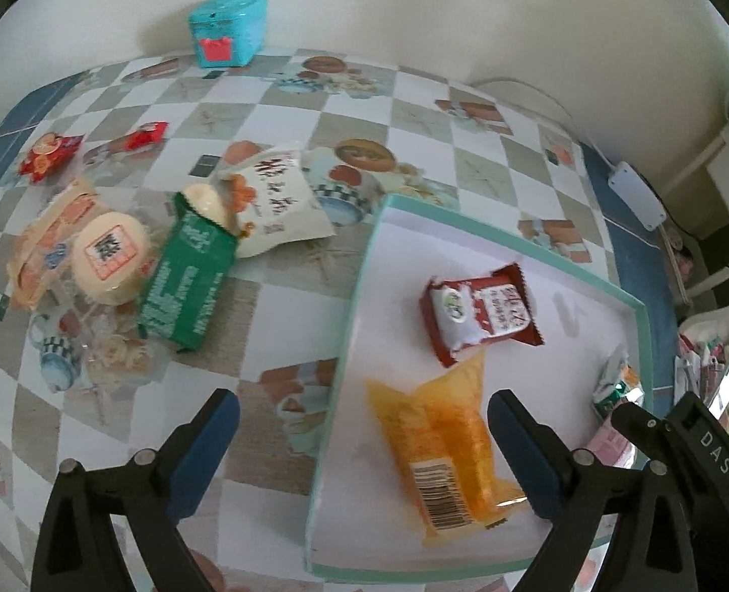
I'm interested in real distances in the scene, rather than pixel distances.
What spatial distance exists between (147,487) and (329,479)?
0.12m

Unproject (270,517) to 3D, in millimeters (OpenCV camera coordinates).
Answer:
(-54, 128, 140)

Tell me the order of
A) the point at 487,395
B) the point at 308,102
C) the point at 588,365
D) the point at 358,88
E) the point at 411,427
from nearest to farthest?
the point at 411,427 < the point at 487,395 < the point at 588,365 < the point at 308,102 < the point at 358,88

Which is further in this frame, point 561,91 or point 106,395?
point 561,91

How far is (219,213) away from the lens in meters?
0.18

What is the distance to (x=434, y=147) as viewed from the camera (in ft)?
0.89

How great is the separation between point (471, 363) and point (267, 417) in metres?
0.12

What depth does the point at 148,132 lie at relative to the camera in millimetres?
202

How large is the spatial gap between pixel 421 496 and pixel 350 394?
72mm

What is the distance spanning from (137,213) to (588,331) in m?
0.40

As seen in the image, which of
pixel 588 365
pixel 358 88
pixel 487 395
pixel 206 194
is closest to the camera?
pixel 206 194

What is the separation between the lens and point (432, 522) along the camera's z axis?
12.0 cm

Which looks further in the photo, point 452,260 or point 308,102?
point 308,102

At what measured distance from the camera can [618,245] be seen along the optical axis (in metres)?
0.30

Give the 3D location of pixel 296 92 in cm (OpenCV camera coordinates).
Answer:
(-7.1, -21.6, 27.1)

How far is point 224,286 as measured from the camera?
7.29 inches

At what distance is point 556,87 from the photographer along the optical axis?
307mm

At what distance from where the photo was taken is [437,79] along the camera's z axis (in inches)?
12.76

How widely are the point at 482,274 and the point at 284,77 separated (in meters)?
0.30

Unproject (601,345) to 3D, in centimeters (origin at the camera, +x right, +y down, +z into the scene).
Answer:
(22.5, 4.5, 22.9)

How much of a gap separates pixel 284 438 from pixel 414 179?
0.22 m

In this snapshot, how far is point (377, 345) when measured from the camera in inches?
7.42

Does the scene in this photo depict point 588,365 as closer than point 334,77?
Yes
